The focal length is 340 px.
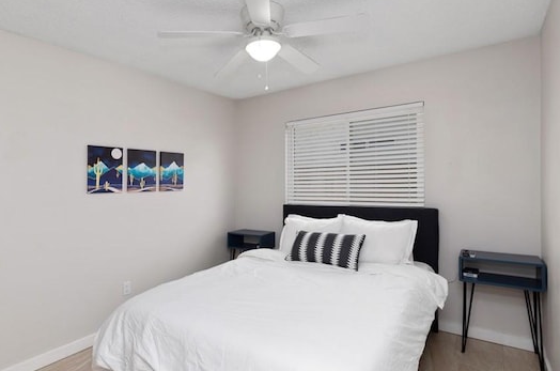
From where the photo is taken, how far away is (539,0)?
2.30 metres

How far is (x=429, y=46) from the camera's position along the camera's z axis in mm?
2973

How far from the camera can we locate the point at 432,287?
8.73ft

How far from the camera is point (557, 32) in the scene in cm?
221

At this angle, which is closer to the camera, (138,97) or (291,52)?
(291,52)

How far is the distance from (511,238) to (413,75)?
1.66 m

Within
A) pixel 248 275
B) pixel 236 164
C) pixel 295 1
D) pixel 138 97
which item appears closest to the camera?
pixel 295 1

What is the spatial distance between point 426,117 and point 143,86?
274 cm

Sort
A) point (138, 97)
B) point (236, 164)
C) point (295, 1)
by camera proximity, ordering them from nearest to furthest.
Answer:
point (295, 1)
point (138, 97)
point (236, 164)

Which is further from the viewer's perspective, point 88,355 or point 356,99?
point 356,99

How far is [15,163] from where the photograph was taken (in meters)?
2.41

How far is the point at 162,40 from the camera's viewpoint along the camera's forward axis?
2.66 metres

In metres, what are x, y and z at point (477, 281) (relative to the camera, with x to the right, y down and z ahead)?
(1.52, 0.75, 2.78)

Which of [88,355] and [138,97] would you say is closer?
[88,355]

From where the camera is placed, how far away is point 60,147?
2680mm

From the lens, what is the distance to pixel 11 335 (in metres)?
2.38

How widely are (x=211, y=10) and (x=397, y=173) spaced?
227 centimetres

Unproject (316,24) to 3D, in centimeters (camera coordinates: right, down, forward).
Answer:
(20, -90, 194)

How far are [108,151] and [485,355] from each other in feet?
11.7

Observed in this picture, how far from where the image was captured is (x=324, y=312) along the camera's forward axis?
192cm

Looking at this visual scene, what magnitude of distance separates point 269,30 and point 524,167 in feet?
7.59

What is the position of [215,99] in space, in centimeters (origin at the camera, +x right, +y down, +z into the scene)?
(-81, -106, 423)

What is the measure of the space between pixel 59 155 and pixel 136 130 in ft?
2.52
